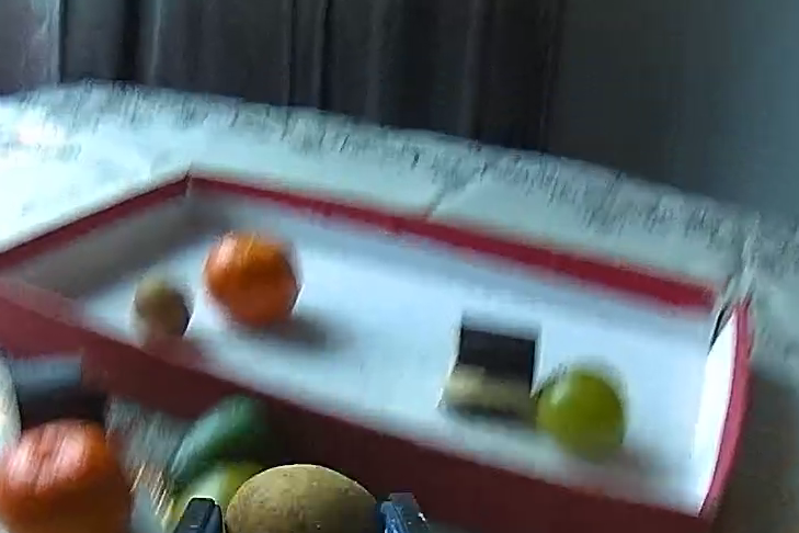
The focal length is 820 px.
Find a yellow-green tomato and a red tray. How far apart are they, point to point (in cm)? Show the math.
Yellow-green tomato: pixel (578, 410), depth ≈ 28.6 cm
Red tray: pixel (352, 375), depth ≈ 34.6 cm
Offset in the image plane ≈ 8.0 cm
Depth offset = 34.6 − 28.6 = 6.0 cm
Total distance = √(offset in the image plane² + depth offset²) = √(8.0² + 6.0²) = 10.0 cm
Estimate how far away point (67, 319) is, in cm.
31.0
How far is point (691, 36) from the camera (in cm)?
110.5
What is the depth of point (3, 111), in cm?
73.3
